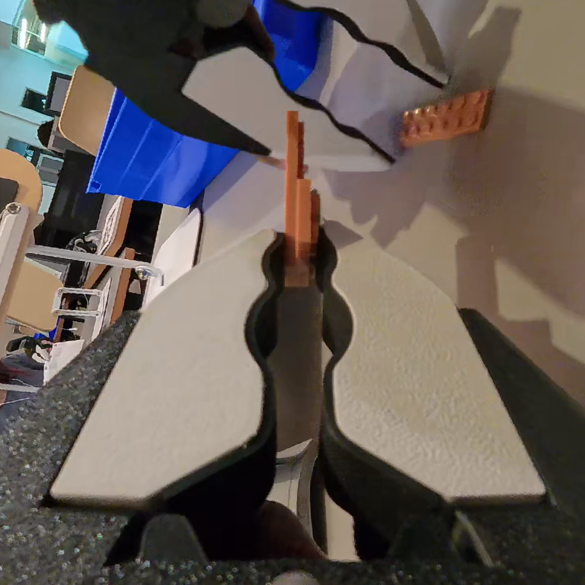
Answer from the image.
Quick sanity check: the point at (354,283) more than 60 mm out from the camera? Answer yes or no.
yes
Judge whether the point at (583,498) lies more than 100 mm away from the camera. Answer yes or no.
no
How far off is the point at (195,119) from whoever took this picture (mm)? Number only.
182
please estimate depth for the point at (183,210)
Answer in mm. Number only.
568
